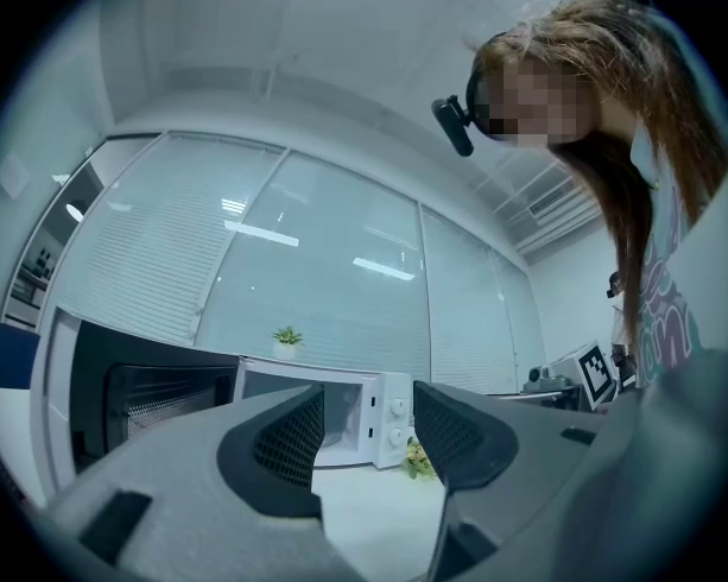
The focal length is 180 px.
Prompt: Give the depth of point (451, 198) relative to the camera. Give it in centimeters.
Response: 170.0 cm

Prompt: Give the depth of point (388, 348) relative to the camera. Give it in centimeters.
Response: 80.4 cm

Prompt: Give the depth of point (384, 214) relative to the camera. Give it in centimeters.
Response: 113.8 cm

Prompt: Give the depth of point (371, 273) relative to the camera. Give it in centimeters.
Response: 91.5 cm

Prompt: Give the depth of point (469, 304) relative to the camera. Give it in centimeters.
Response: 119.0 cm

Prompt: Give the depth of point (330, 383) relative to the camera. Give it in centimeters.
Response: 43.7 cm

